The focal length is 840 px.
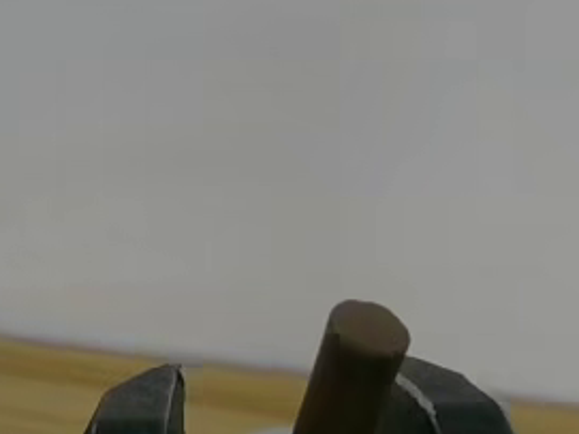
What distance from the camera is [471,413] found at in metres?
0.08

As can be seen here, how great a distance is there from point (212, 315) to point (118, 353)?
3.3 cm

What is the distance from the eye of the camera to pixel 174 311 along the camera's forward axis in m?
0.25

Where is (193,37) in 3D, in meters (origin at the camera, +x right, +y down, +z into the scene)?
(-0.022, -0.040, 0.193)

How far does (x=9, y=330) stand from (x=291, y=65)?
128 millimetres

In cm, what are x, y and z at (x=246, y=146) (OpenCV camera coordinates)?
(-1.1, -1.7, 21.1)

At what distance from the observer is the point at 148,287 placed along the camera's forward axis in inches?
9.53

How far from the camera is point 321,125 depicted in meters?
0.20

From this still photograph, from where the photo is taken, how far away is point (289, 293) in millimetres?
239

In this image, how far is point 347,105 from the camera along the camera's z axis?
0.20 metres

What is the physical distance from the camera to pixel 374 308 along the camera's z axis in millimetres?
75

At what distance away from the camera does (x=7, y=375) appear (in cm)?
21.5

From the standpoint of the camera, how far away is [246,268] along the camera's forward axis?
235 mm

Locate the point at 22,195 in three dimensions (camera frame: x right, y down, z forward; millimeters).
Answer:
(-74, -6, 227)
